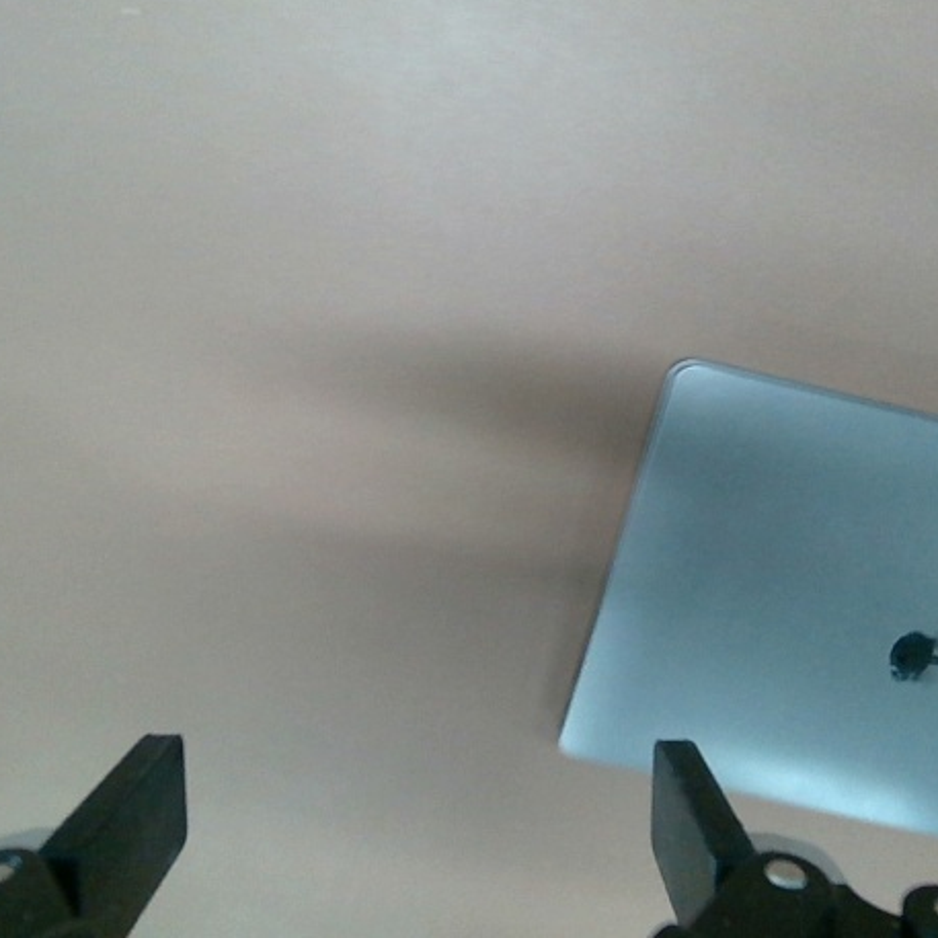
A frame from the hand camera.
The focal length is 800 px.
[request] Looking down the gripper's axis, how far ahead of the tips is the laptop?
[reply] 20.5 cm or so.
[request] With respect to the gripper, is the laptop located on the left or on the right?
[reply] The laptop? right.
